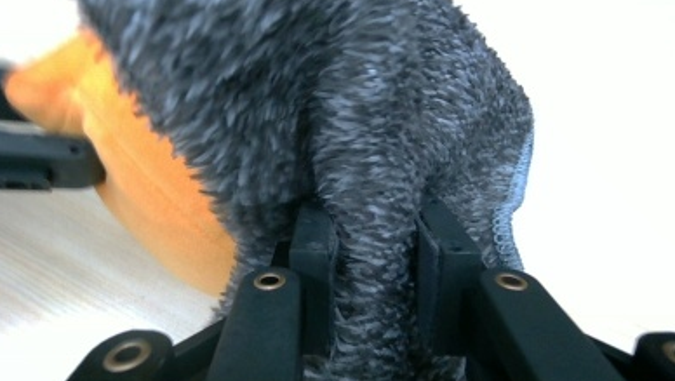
### In terms of distance from the camera, does the grey fuzzy cloth near (360, 119) exceed the surface at (653, 96)? (Y/N)
N

### Say which is nearer to the lens: the surface at (56, 300) or the surface at (293, 277).
surface at (293, 277)

### What's the distance between the grey fuzzy cloth near (360, 119) and the surface at (246, 124), in millimetres? Number only.
24

### quick q: the surface at (54, 157) under 59mm from the cam? (Y/N)
N

